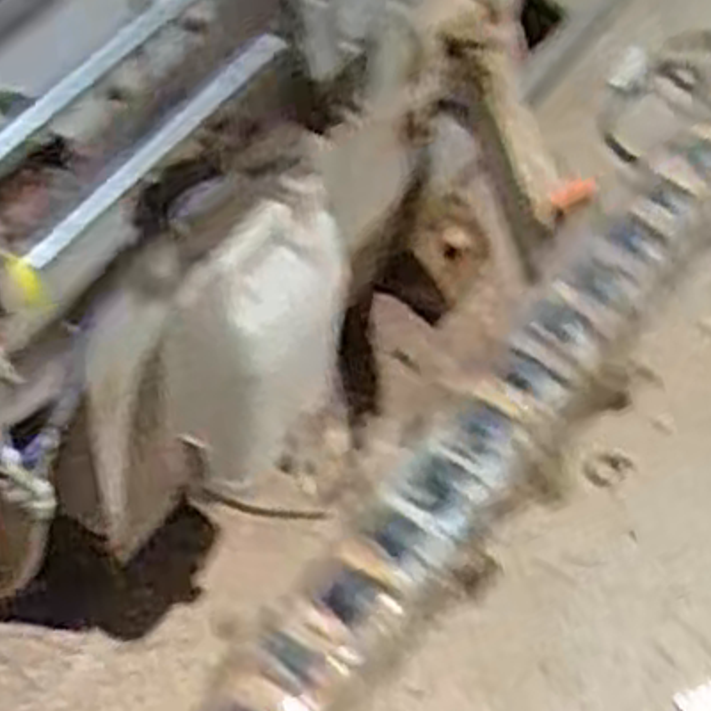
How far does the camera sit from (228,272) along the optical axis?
1182 mm

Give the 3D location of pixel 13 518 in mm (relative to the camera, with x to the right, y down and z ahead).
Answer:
(-368, 174, 1342)

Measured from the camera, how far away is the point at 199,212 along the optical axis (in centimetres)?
112.9

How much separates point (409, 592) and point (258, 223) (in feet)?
2.084

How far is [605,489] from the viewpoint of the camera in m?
1.691

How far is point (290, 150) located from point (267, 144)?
0.026 metres

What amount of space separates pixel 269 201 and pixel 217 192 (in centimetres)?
5.0

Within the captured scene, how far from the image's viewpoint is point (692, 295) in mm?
1823

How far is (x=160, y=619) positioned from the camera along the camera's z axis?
1584 mm

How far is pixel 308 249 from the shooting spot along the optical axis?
3.931 feet

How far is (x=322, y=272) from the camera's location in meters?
1.217

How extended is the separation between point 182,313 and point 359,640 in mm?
686

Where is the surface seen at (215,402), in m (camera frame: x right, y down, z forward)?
(-0.139, 0.047, 1.263)

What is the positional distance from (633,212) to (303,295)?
0.526m

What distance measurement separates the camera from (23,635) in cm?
153.4

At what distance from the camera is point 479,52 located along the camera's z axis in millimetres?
1467

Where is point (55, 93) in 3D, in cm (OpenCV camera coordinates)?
(-19.4, -16.8, 83.6)

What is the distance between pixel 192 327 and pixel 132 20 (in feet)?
1.276
